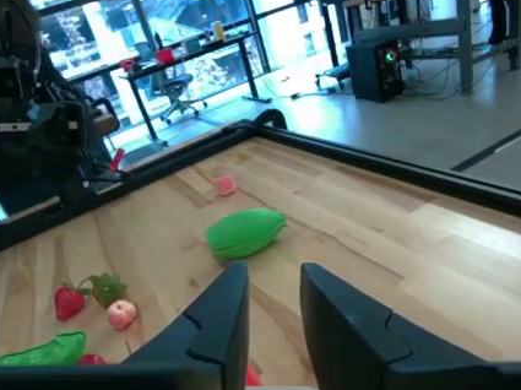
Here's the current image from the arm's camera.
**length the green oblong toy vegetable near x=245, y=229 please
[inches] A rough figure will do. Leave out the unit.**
3

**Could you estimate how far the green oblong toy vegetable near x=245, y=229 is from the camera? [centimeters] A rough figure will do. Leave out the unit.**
44

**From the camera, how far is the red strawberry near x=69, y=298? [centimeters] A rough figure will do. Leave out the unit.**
45

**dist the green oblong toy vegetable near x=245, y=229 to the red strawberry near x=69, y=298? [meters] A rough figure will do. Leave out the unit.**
0.21

